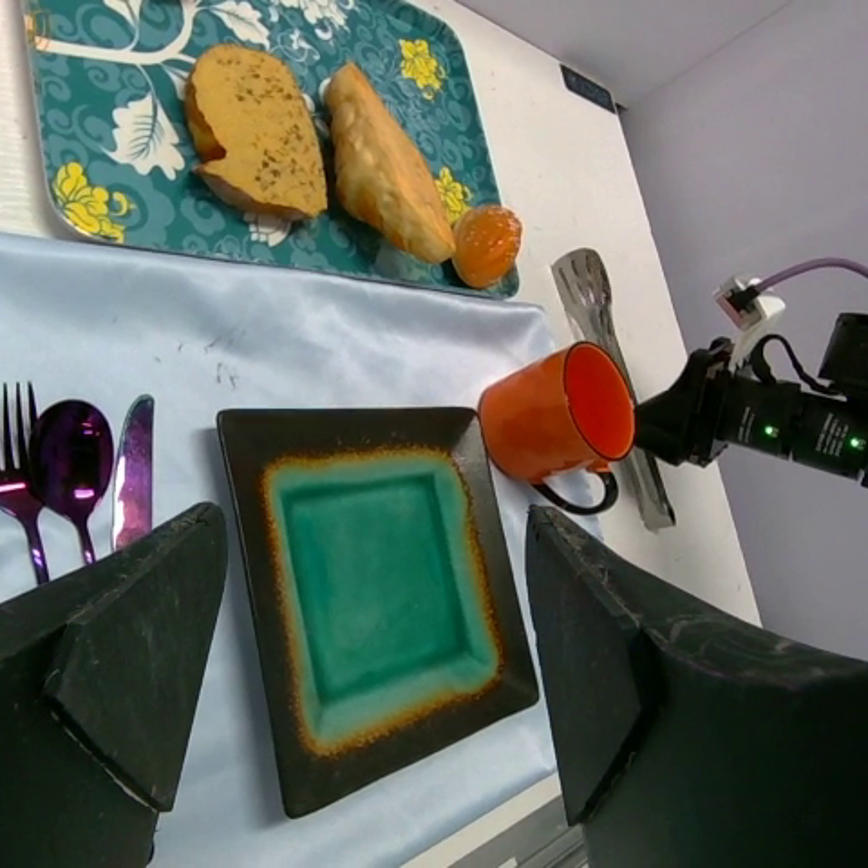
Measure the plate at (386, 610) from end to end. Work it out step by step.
Actual span: about 20.6 cm
Endpoints: (352, 411), (413, 762)
Span in the image = sqrt((413 - 352)^2 + (762 - 411)^2) = 356 px
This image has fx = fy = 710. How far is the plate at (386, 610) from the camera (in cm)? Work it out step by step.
Depth = focal length * actual span / span in the image = 710 * 20.6 / 356 = 41.1 cm
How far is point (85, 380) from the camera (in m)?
0.35
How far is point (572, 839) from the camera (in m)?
0.50
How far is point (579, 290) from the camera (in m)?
0.69
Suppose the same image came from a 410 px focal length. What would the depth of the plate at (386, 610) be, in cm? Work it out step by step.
Depth = focal length * actual span / span in the image = 410 * 20.6 / 356 = 23.7 cm
